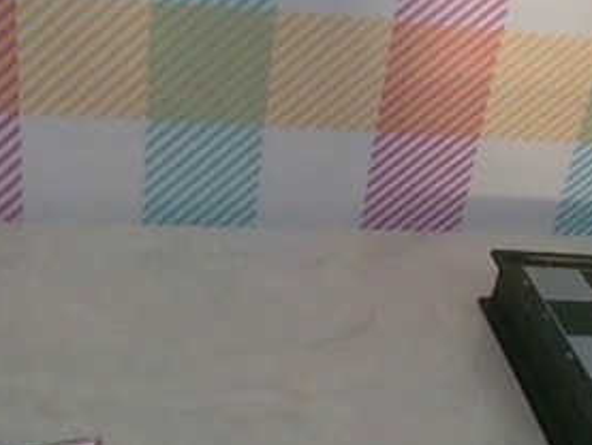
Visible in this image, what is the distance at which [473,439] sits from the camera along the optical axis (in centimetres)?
46.6

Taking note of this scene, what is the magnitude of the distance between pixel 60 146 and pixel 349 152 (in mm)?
216

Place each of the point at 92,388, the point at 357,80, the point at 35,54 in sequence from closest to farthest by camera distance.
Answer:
1. the point at 92,388
2. the point at 35,54
3. the point at 357,80

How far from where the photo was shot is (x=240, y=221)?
2.201 ft

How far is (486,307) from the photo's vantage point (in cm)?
58.8

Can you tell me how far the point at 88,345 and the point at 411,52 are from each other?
317 millimetres

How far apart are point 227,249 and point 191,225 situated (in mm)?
43

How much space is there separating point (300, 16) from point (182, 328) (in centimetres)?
23.8

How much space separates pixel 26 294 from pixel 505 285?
0.312 m

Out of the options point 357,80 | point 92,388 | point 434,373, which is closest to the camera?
point 92,388

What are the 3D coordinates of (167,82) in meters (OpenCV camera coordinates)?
(-0.092, -0.101, 0.611)

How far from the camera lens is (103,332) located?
518 millimetres

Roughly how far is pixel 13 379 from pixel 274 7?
30.6cm

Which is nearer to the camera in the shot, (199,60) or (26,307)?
(26,307)

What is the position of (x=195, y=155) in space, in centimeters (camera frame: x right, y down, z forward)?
(-7.5, -5.1, 64.0)

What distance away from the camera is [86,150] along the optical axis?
2.044 ft

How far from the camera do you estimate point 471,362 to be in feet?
1.743

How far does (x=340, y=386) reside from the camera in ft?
1.631

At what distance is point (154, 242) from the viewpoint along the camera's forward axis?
0.622m

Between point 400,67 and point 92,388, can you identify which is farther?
point 400,67

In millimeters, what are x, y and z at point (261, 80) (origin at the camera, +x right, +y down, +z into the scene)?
(-25, -104, 622)

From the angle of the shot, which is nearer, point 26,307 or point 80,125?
point 26,307

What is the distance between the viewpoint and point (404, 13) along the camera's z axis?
2.021ft
